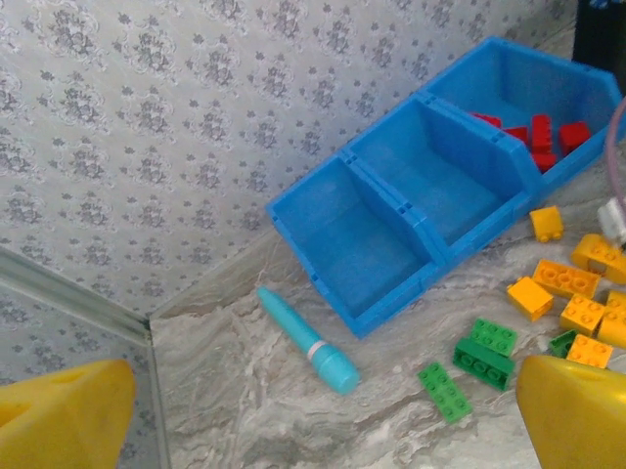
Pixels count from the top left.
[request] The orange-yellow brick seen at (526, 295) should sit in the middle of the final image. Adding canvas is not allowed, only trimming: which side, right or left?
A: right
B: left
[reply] B: left
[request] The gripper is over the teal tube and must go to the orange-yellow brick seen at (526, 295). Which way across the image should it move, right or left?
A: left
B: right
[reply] B: right
